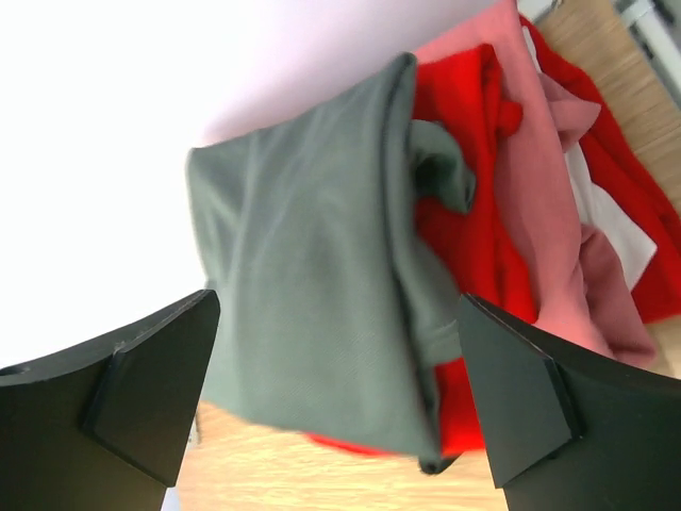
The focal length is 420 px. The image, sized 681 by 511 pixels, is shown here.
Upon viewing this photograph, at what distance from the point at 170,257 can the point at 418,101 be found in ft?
1.313

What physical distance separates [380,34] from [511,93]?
112mm

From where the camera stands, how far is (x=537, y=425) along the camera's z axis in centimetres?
8.9

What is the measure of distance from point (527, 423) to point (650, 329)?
7.31 inches

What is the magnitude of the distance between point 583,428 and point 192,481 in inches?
37.68

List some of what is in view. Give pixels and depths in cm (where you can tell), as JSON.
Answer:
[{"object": "red shirt", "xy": [468, 245], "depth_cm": 19.4}, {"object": "grey shirt", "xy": [319, 286]}]

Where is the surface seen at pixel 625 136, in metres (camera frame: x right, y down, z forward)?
(0.148, -0.062, 0.216)

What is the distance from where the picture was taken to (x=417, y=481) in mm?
366

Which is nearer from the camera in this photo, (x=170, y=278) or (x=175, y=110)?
(x=175, y=110)

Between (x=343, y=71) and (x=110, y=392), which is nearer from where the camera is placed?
(x=110, y=392)

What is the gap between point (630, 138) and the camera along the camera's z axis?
21.6 cm

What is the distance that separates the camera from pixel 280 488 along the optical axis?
0.560 metres

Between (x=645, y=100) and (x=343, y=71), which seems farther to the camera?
(x=343, y=71)

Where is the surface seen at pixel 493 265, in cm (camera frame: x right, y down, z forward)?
(6.9, 0.5, 18.9)

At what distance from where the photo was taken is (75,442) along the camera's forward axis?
0.072 m

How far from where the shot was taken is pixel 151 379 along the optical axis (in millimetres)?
100

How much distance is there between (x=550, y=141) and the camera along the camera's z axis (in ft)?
0.620

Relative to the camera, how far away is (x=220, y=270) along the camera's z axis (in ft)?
0.941
